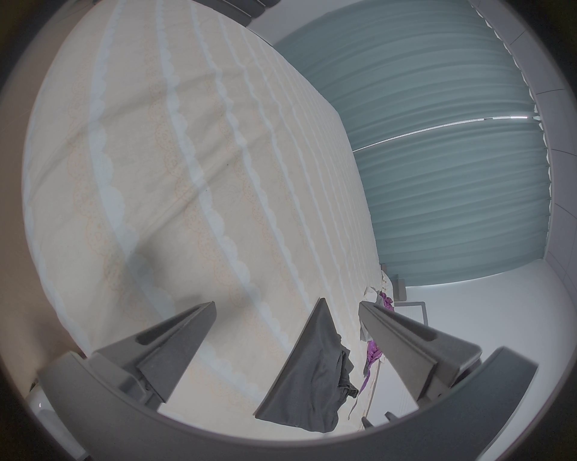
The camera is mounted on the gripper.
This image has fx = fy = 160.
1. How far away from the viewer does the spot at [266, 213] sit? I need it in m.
The depth is 0.201 m.
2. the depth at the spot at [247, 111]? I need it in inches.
Its depth is about 7.6 in.
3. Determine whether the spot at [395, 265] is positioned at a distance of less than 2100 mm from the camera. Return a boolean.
True
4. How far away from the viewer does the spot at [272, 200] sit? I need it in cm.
Its depth is about 21.4 cm.
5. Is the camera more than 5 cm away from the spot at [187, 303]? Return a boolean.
True
